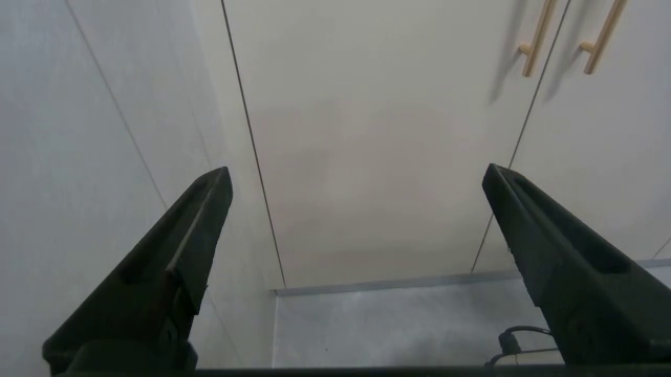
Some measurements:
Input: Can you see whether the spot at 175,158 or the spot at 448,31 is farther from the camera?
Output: The spot at 448,31 is the farther one.
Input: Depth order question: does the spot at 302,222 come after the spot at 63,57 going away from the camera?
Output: Yes
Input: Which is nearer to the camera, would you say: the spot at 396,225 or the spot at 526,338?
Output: Pretty sure it's the spot at 396,225.
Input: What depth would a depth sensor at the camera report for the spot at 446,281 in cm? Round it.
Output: That's 81 cm.
